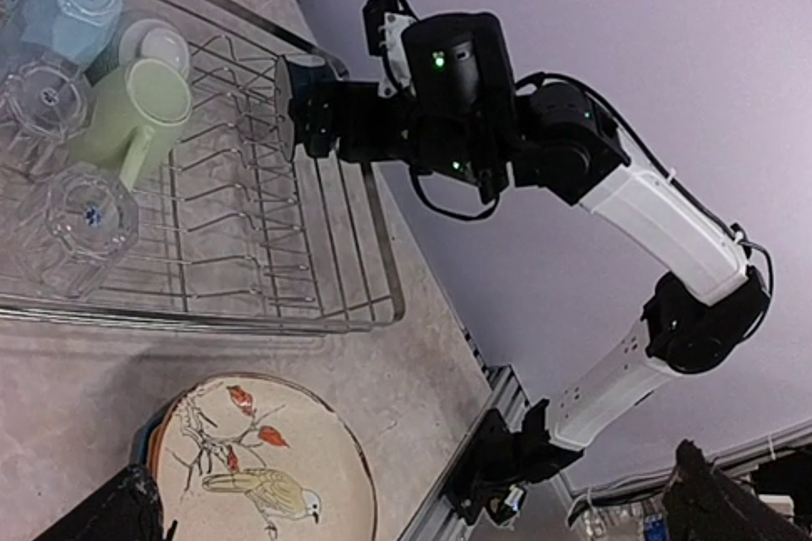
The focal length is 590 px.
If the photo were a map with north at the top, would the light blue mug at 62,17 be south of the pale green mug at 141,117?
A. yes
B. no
B
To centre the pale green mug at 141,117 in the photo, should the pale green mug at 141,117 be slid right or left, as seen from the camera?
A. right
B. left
A
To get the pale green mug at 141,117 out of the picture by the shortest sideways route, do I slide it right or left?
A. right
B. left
B
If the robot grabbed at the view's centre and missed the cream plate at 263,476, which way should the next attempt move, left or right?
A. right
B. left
B
